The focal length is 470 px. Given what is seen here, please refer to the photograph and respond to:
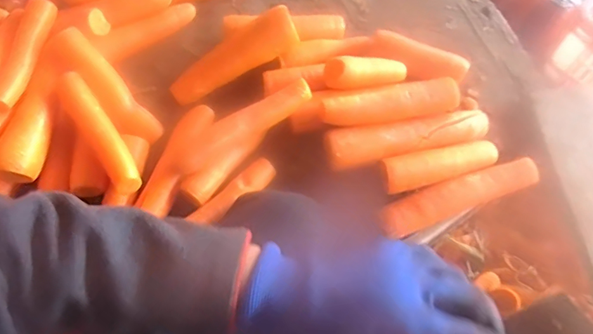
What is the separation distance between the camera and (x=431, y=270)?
277 mm

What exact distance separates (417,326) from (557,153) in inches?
18.95

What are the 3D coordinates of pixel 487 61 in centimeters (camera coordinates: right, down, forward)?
(27.7, -15.2, 70.0)

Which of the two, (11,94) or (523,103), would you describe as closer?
(11,94)

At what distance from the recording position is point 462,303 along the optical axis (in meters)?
0.263

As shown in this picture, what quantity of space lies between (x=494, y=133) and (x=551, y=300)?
29.4 centimetres

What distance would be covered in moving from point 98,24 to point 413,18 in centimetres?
46.4

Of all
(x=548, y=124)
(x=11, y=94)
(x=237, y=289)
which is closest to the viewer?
(x=237, y=289)

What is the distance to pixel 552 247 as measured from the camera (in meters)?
0.689

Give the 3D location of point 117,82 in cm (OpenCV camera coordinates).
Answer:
(-23.4, -11.0, 60.7)

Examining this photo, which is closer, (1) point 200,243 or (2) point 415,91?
(1) point 200,243

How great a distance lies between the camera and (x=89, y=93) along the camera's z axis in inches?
23.00

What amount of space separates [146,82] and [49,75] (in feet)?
0.439

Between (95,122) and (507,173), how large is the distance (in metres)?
0.514

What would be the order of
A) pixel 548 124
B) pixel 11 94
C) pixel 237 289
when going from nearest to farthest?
pixel 237 289 < pixel 11 94 < pixel 548 124

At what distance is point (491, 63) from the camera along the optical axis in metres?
0.698

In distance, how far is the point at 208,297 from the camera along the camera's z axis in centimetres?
27.4

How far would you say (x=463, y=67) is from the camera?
65.5 cm

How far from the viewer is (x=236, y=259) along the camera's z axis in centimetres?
28.6

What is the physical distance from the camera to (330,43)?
0.678 meters

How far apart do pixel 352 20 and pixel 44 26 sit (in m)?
0.446

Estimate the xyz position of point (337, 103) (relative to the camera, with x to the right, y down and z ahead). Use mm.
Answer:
(50, -78, 584)
